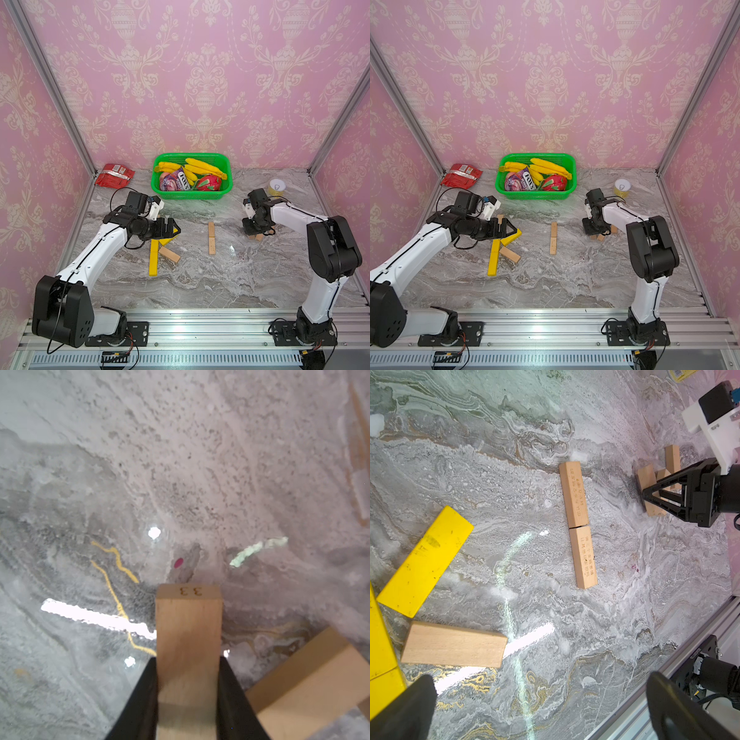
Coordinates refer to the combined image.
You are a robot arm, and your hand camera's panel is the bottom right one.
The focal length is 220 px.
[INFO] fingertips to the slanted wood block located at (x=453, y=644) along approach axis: 8 centimetres.
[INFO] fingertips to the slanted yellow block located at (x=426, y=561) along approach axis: 10 centimetres.
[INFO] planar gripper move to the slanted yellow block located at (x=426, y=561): Left: 10 centimetres / up: 0 centimetres.
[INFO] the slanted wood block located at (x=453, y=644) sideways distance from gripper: Left: 8 centimetres.
